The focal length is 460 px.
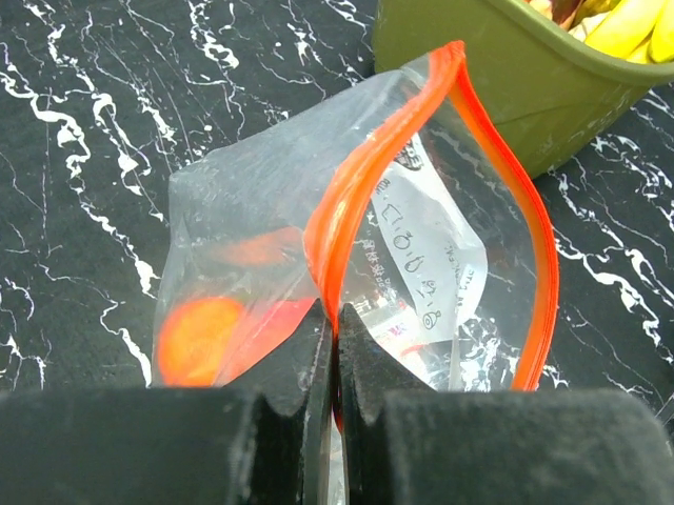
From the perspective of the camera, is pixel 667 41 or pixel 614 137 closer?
pixel 667 41

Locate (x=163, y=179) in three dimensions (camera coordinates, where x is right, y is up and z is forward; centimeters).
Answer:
(-15.2, 6.4, 40.1)

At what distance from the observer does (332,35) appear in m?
0.510

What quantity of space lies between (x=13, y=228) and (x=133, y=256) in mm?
97

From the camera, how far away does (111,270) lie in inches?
14.13

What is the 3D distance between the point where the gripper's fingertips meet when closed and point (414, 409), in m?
0.115

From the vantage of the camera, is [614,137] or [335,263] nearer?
[335,263]

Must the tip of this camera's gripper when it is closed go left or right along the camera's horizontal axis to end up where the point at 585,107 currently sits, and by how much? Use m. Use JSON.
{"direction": "right", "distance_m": 0.188}

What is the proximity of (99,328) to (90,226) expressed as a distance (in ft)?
0.290

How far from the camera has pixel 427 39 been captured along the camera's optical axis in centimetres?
39.1

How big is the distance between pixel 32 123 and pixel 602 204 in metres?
0.553

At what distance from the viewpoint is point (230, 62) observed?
47.1cm

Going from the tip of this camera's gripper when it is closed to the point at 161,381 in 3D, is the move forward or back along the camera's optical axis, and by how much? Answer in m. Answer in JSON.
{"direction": "forward", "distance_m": 0.178}

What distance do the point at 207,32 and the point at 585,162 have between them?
1.402ft

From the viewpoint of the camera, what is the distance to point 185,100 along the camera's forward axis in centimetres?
44.1

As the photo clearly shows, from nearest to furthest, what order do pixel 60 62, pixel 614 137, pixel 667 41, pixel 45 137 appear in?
1. pixel 667 41
2. pixel 45 137
3. pixel 60 62
4. pixel 614 137

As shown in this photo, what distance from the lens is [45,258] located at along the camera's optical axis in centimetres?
35.6

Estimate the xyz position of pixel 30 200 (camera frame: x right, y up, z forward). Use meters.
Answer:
(-0.253, 0.043, 0.374)

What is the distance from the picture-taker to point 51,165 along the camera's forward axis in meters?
0.391

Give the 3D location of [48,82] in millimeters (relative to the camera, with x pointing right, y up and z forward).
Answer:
(-270, 160, 427)

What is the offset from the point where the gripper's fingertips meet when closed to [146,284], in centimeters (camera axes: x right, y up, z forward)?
(-14.9, -0.5, 21.0)

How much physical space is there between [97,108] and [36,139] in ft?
0.193

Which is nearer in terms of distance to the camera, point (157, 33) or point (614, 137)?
point (157, 33)

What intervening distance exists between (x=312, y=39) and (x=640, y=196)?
15.47 inches

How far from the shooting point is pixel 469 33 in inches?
13.85

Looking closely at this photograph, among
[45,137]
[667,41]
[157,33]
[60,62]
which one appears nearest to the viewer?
[667,41]

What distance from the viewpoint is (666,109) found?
54.3 cm
